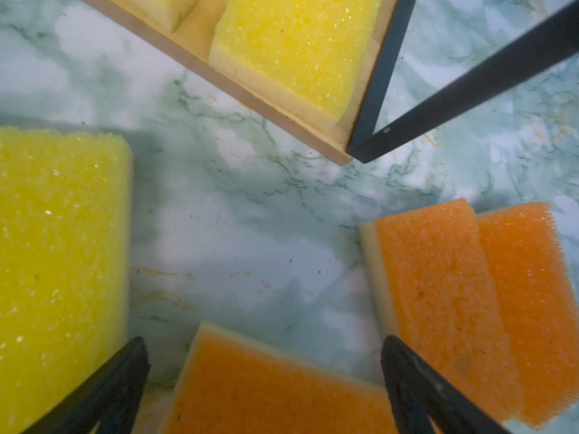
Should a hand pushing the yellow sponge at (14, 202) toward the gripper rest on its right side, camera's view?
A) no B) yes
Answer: A
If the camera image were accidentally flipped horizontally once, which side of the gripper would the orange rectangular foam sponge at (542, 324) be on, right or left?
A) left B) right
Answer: A
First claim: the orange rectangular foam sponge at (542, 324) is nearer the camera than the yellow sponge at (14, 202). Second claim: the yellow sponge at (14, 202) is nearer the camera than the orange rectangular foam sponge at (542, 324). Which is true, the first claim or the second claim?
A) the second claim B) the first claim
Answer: A
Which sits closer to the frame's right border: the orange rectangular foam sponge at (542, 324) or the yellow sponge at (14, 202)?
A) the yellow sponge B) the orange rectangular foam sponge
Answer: B
